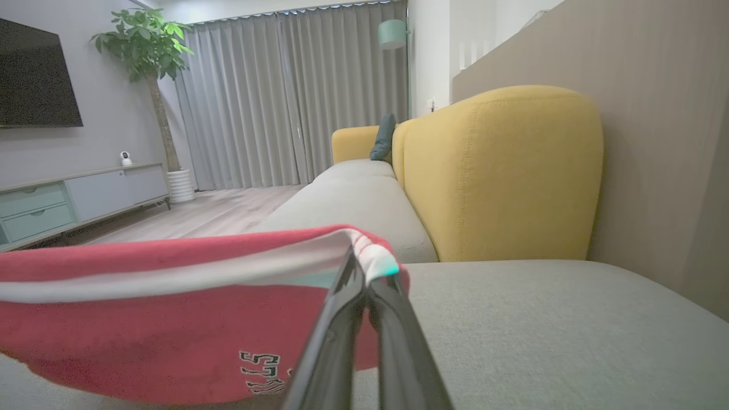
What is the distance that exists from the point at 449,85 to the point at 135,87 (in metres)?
3.253

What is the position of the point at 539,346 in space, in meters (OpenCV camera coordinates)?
(0.179, 0.122, 0.284)

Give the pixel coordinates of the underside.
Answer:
(262,365)

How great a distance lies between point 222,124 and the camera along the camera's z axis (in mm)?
3734

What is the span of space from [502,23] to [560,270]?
1.693m

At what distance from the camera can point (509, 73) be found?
3.222 feet

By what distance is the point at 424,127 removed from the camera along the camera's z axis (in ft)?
3.274

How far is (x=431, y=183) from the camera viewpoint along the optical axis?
2.649 ft

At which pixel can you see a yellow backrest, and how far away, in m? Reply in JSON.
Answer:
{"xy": [501, 171], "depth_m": 0.553}

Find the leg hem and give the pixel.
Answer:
[364, 258]

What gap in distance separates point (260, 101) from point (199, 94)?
2.649 ft

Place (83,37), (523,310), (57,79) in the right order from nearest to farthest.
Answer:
1. (523,310)
2. (57,79)
3. (83,37)

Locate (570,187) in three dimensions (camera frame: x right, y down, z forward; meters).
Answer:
(0.411, -0.080, 0.553)

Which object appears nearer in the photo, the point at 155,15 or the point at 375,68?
the point at 155,15

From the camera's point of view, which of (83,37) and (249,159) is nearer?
(83,37)

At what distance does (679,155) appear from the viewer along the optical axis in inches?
16.59

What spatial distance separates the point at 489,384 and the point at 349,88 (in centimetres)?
387.3

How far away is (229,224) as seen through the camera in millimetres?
2229

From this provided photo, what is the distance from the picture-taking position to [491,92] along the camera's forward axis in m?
0.574

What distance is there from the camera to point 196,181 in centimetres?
396.9
